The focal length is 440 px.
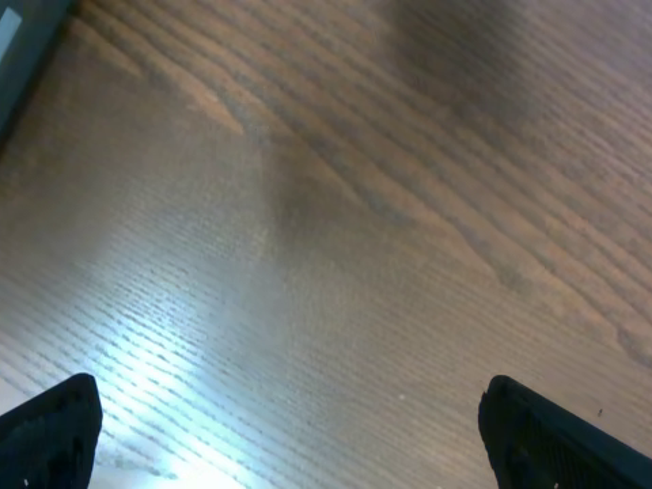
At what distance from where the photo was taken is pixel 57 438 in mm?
75

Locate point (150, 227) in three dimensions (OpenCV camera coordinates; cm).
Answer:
(-9.5, -0.9, 23.0)

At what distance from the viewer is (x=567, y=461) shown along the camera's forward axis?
0.07 meters

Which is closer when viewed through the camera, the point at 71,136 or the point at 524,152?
the point at 71,136

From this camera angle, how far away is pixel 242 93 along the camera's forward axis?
0.766 feet

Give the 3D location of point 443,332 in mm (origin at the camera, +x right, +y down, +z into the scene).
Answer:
(65, 49, 255)

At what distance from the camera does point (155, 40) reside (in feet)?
0.74

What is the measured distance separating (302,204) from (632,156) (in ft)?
0.62

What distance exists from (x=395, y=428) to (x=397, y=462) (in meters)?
0.02

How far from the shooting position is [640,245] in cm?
26.7

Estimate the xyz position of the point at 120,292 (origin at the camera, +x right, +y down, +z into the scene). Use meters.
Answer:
(-0.112, 0.026, 0.230)

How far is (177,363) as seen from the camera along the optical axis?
23.6 cm

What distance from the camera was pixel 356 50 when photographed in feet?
0.79

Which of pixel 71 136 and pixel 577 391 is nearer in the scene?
pixel 71 136

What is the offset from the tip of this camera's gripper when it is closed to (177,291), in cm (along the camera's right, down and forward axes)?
(-7.2, -0.8, 13.9)

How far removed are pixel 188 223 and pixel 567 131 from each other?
21.7 cm

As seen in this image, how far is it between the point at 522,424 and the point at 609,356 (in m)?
0.23

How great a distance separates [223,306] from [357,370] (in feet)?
0.27

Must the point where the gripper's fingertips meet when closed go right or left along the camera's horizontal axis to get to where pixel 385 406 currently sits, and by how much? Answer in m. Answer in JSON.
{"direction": "right", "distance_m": 0.042}

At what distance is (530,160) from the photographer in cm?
25.6

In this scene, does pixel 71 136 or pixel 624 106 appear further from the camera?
pixel 624 106

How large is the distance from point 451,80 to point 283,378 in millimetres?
189

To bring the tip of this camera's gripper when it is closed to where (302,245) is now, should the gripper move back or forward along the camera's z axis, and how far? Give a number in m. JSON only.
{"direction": "forward", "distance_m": 0.147}

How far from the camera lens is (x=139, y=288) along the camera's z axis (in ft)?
0.76

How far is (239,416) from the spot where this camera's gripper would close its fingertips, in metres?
0.16
